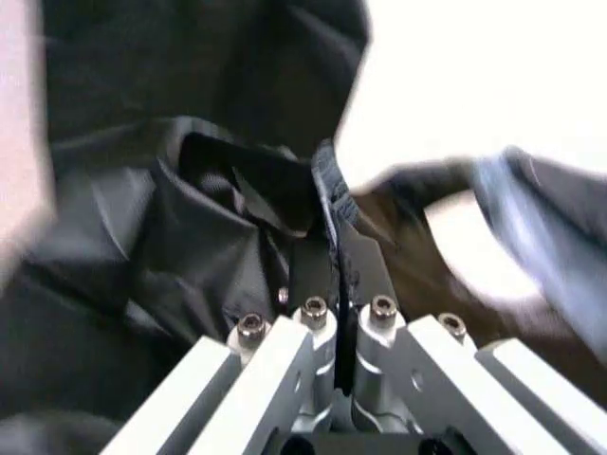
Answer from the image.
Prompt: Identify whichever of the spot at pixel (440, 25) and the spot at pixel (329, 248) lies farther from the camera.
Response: The spot at pixel (440, 25)

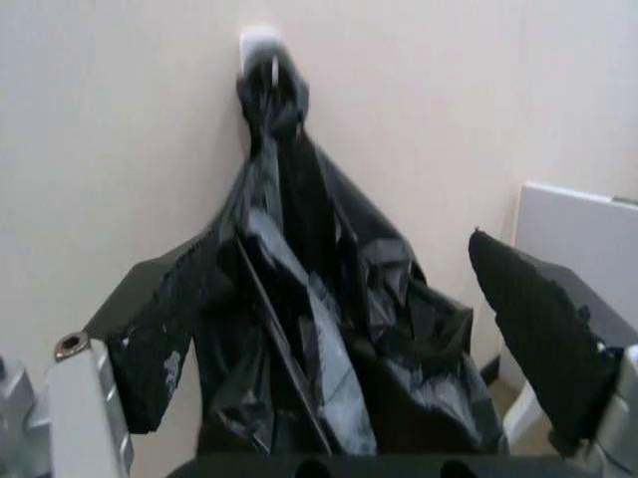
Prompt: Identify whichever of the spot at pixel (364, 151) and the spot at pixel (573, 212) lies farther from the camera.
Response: The spot at pixel (573, 212)

